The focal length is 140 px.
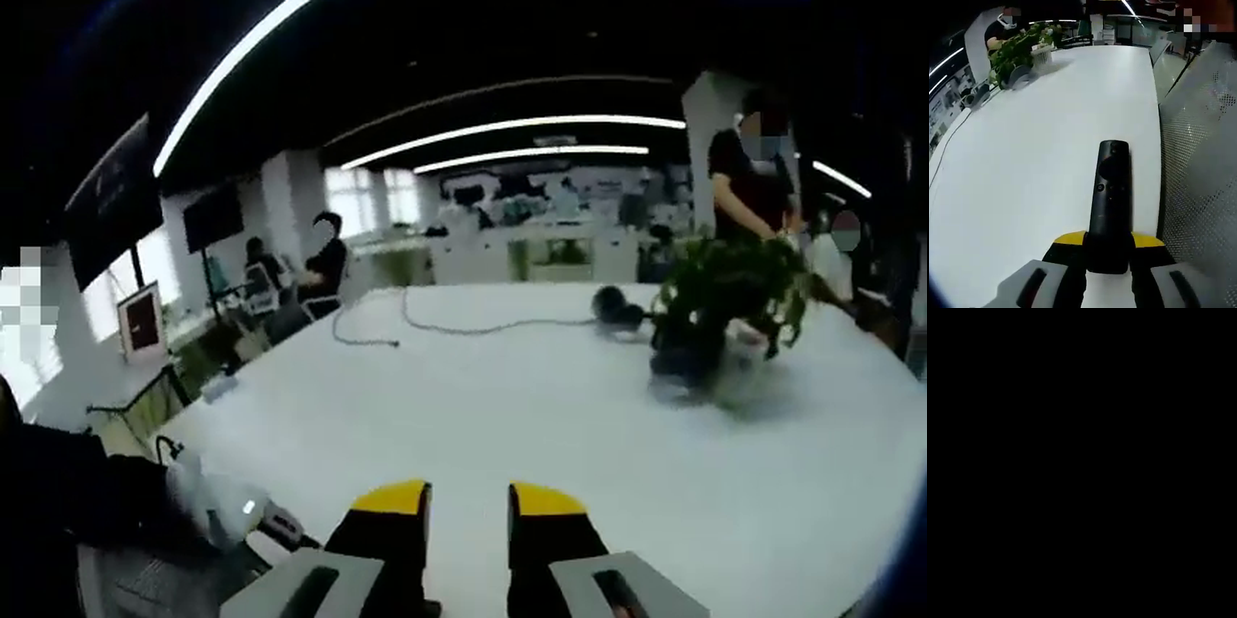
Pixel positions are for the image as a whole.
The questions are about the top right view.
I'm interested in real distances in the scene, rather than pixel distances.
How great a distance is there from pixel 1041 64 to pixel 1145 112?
48.5 centimetres

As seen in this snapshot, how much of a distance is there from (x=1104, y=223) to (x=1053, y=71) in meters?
0.576

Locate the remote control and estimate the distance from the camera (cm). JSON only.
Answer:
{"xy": [1109, 205], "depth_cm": 10.8}

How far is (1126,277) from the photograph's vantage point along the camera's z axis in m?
0.082

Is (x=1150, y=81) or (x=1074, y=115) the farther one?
(x=1150, y=81)

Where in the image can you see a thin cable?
(936, 170)

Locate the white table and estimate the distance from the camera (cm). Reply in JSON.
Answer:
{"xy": [1026, 160], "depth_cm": 19.7}

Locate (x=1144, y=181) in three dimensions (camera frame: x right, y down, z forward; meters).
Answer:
(0.069, 0.031, 0.141)

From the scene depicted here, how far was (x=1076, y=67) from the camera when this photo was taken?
46.6 centimetres

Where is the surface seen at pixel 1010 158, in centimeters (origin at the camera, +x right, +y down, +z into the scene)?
(-12.6, 0.5, 20.9)

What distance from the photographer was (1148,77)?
0.333m

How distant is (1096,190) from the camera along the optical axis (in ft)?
0.396

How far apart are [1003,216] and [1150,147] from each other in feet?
0.735

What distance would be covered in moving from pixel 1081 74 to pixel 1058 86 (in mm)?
109

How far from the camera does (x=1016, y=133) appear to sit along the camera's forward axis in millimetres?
248

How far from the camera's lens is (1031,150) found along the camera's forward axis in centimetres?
20.8

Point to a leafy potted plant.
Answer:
[1016, 48]

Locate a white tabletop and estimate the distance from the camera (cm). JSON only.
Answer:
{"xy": [1039, 128], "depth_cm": 24.0}

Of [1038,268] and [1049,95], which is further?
[1049,95]

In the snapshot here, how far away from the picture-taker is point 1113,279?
8.4cm

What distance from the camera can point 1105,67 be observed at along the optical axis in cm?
42.3

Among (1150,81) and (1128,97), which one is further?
(1150,81)
